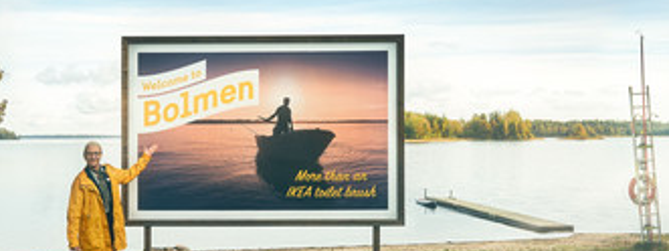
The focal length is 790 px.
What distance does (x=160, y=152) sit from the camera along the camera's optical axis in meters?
9.24

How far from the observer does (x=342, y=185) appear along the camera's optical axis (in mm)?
9567

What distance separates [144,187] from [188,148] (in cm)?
70

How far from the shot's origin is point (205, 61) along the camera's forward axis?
9.35 metres

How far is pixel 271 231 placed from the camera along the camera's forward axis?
117 ft

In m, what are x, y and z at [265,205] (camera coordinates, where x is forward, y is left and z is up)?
(9.40, 0.84, -0.97)

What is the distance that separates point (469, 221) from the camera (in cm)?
3387

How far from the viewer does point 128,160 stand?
29.8ft

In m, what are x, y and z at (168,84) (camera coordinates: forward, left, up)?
(9.25, 1.99, 0.49)

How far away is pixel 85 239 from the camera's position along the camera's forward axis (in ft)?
25.4

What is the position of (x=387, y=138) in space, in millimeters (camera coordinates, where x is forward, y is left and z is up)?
(9669, -608, -168)

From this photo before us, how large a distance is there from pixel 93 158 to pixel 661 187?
56779 millimetres

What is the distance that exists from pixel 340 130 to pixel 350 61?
83 centimetres

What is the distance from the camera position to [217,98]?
933 centimetres

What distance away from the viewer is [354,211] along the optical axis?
377 inches

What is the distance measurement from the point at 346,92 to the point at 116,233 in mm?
3247

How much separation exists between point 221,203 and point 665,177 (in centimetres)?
6993
